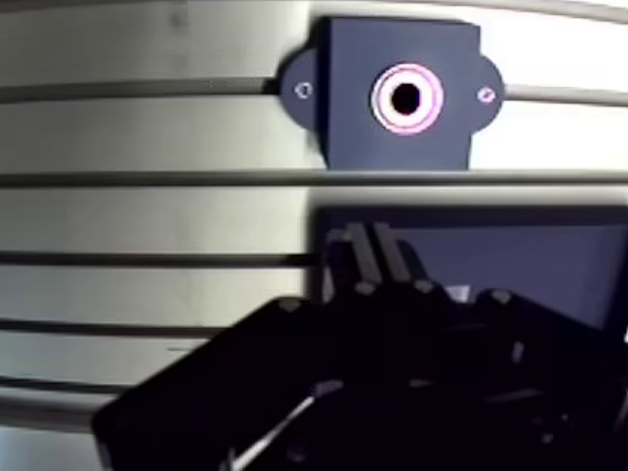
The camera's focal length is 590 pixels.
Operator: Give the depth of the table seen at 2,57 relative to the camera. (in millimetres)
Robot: 287 mm from the camera.
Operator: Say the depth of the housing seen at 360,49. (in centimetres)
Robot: Maybe 26.6 cm.
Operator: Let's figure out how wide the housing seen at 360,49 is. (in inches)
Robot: 3.0 in or so.
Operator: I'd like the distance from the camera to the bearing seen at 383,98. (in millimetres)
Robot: Depth: 273 mm.
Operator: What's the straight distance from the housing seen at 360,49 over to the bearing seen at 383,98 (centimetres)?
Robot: My estimate is 2.6 cm.
